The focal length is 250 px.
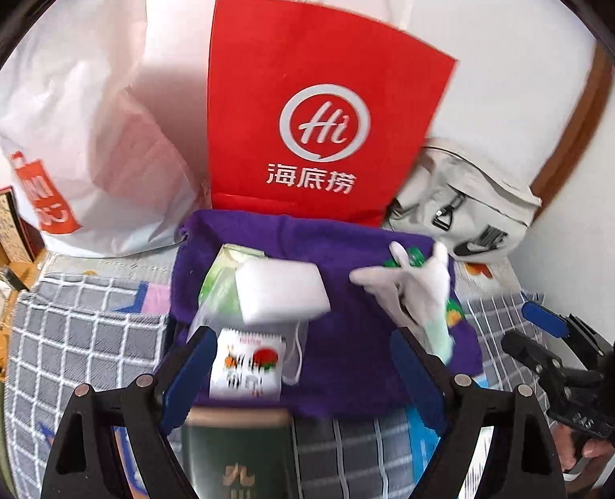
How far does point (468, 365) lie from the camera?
0.713ft

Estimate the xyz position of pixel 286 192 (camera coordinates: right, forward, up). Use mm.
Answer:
(-23, 276, 66)

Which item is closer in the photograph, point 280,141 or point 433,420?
point 433,420

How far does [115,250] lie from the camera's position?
0.705 ft

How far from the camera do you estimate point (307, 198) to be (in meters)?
0.28

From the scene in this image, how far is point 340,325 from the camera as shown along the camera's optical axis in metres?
0.26

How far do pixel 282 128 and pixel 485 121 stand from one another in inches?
15.29

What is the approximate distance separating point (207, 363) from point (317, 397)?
14.7 cm

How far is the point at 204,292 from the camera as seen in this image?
215mm

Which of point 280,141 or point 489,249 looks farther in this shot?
point 489,249

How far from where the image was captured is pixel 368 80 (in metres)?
0.18

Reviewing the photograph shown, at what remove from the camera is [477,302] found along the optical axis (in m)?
0.33

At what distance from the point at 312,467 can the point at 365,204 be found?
0.974 ft

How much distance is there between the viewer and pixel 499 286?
1.239ft

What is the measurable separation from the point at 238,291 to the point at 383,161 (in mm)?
201

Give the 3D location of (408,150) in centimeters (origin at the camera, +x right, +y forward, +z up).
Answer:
(11.1, 24.2, 11.1)

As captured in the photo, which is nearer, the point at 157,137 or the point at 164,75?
the point at 157,137

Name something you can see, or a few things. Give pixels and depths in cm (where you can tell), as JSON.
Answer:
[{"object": "purple towel", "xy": [348, 338], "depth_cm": 24.8}, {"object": "tomato", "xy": [248, 365], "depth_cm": 18.9}, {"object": "grey checked cover", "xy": [80, 345]}, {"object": "white foam block", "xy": [282, 291], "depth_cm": 20.3}, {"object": "pale green tissue pack", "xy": [220, 281], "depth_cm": 21.0}]
